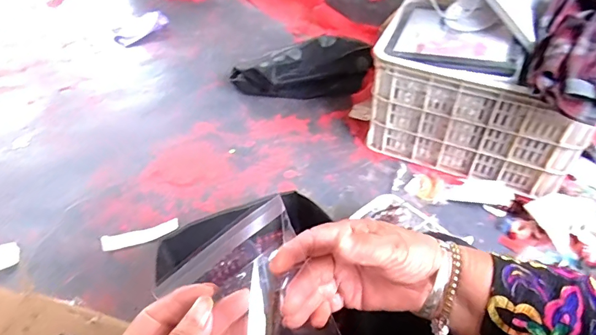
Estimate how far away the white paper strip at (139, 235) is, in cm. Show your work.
Opposite edges: (101, 245), (178, 226)
Actual size ≈ 19.0 cm
Apparent size = √((178 - 101)² + (245 - 226)²) = 79 px
Focal length ≈ 430 px
Distance from the camera = focal length · actual size / apparent size = 430 · 19.0 / 79 = 103.4 cm
